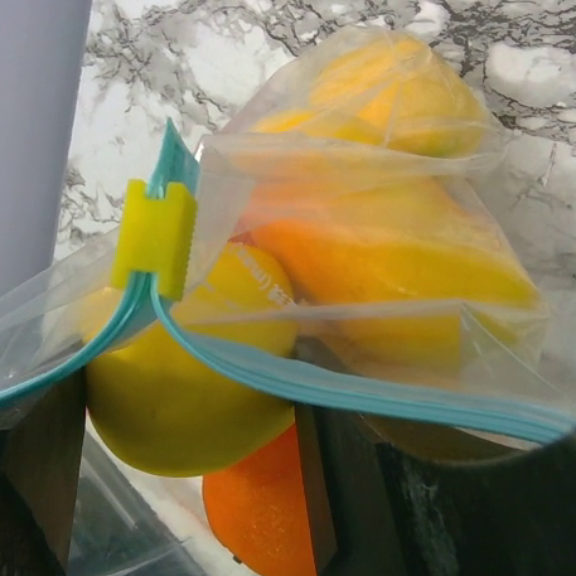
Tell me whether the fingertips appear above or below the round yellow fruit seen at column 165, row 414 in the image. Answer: The fingertips appear above the round yellow fruit seen at column 165, row 414 in the image.
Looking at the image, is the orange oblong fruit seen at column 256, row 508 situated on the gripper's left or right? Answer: From what I can see, right.
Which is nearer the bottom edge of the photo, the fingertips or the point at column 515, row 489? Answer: The point at column 515, row 489 is nearer the bottom of the photo than the fingertips.
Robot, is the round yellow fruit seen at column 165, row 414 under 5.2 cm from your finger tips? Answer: Yes
